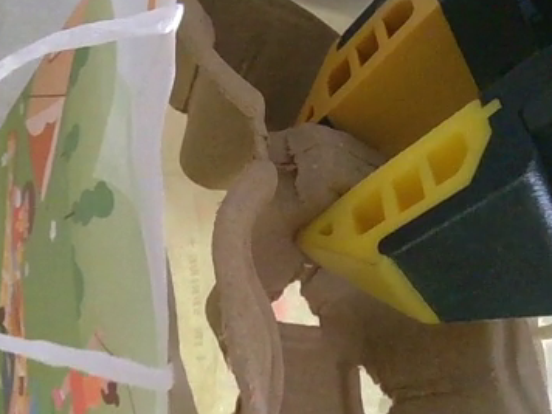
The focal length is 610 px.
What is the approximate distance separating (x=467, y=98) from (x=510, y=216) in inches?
2.46

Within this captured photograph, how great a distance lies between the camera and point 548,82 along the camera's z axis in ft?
0.418

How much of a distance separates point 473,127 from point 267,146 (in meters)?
0.049

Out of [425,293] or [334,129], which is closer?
[425,293]

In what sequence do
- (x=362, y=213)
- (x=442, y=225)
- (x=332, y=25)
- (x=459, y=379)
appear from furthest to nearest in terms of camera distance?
1. (x=332, y=25)
2. (x=459, y=379)
3. (x=362, y=213)
4. (x=442, y=225)

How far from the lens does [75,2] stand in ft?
1.332

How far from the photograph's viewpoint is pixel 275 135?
169 mm

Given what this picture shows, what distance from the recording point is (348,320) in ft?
0.626

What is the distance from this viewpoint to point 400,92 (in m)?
0.180

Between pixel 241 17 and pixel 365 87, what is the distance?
6.4 cm

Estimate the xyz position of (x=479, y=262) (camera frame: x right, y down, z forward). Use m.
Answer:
(0.045, 0.013, 0.141)

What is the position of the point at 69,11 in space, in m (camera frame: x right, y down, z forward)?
(-0.140, -0.133, 0.402)

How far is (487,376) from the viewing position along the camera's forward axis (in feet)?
0.566

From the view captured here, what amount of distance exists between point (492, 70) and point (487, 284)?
63mm

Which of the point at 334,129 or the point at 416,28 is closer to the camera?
the point at 416,28

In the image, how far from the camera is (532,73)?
0.431 ft

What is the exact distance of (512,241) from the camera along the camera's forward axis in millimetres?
136

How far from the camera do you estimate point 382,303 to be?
18.7 cm

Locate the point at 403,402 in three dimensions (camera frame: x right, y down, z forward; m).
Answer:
(0.038, 0.059, 0.187)

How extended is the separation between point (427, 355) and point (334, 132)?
7.0 centimetres

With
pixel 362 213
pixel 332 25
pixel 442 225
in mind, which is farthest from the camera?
pixel 332 25

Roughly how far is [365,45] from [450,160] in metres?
0.057

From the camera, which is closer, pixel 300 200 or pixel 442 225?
pixel 442 225
